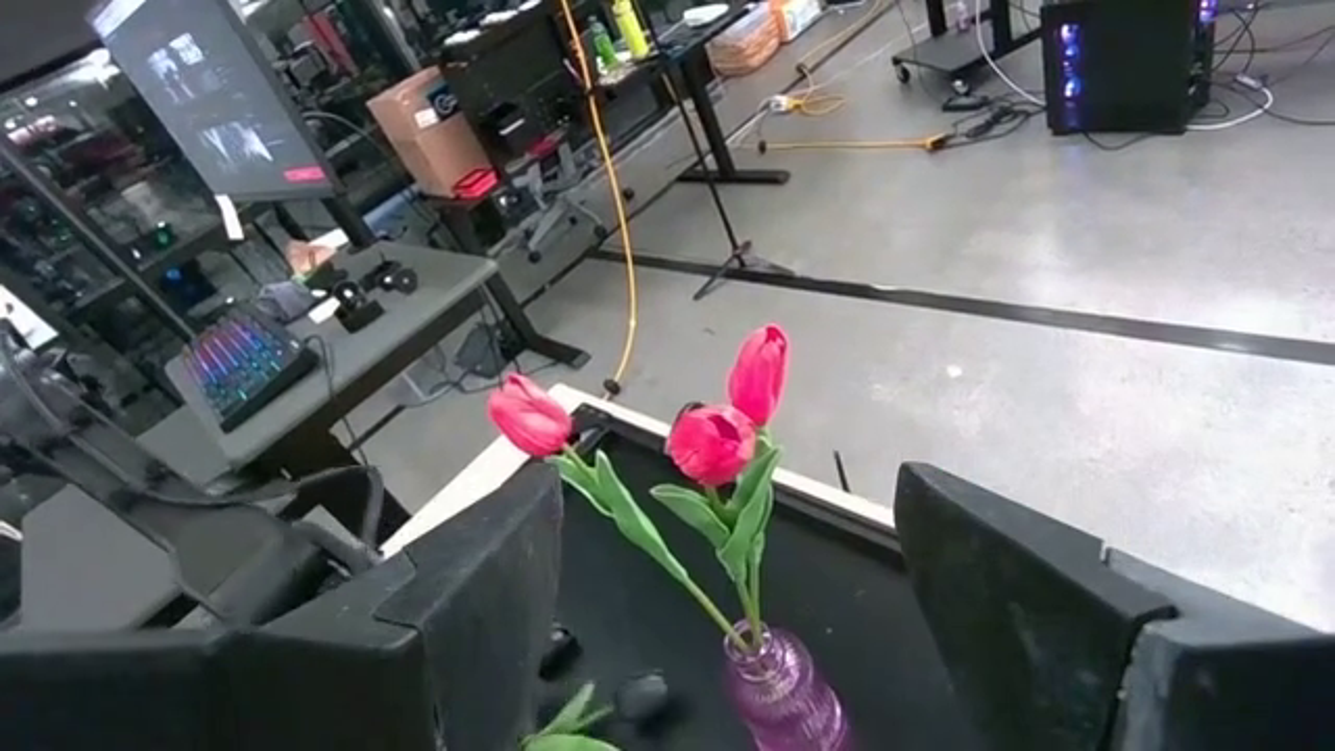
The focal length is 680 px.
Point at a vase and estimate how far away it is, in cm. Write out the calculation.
Pixel: (789, 710)
Edges: (741, 718), (821, 678)
Apparent size = √((821 − 741)² + (718 − 678)²) = 89 px
Physical size ≈ 5.9 cm
Depth = focal length × physical size / apparent size = 680 × 5.9 / 89 = 45.1 cm
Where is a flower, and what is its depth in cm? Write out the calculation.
Pixel: (712, 439)
Edges: (689, 477), (734, 409)
Apparent size = √((734 − 689)² + (477 − 409)²) = 82 px
Physical size ≈ 3.6 cm
Depth = focal length × physical size / apparent size = 680 × 3.6 / 82 = 29.9 cm
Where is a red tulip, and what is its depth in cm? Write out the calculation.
Pixel: (526, 414)
Edges: (501, 388), (560, 447)
Apparent size = √((560 − 501)² + (447 − 388)²) = 83 px
Physical size ≈ 4.7 cm
Depth = focal length × physical size / apparent size = 680 × 4.7 / 83 = 38.5 cm
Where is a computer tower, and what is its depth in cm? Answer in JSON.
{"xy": [1129, 49], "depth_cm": 233.8}
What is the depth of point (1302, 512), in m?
1.293
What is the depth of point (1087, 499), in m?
1.475
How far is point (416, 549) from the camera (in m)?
0.073
